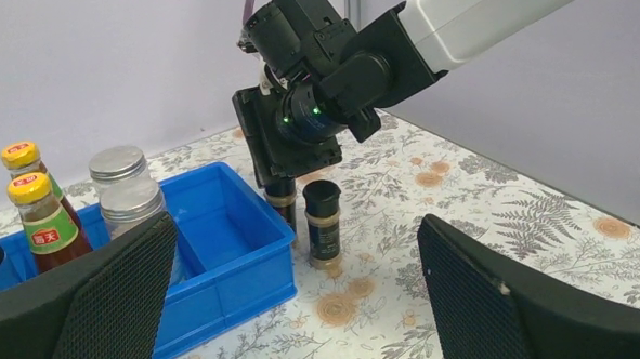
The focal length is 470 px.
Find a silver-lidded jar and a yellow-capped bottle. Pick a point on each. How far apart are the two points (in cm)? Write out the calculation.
Silver-lidded jar: at (119, 162), depth ≈ 49.3 cm
Yellow-capped bottle: at (59, 243), depth ≈ 41.2 cm
Gap in the image plane ≈ 7.6 cm
Depth gap = 49.3 − 41.2 = 8.1 cm
Straight-line distance = √(gap in the image plane² + depth gap²) = √(7.6² + 8.1²) = 11.1 cm
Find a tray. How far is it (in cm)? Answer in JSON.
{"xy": [234, 233], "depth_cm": 61.9}
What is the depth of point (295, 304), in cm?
51.4
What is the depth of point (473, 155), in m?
0.746
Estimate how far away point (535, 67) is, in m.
0.699
